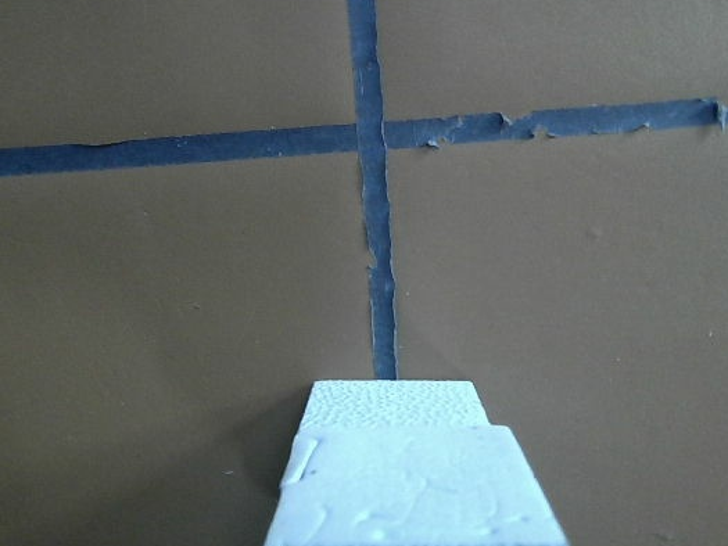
Range to the surface at x=412, y=530 (cm)?
Answer:
13.2cm
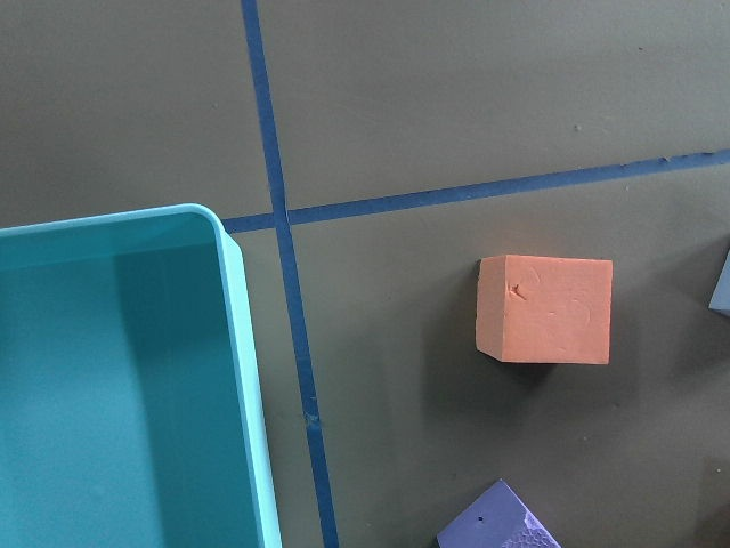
Range to the surface at x=420, y=217 (cm)?
Answer:
35.4cm
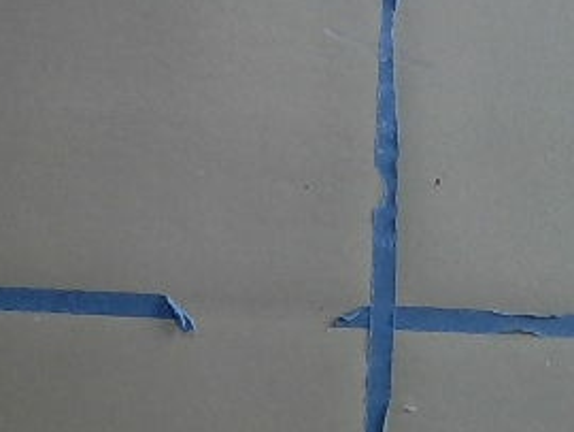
Range to the surface at x=37, y=101 (cm)?
Answer:
39.8cm
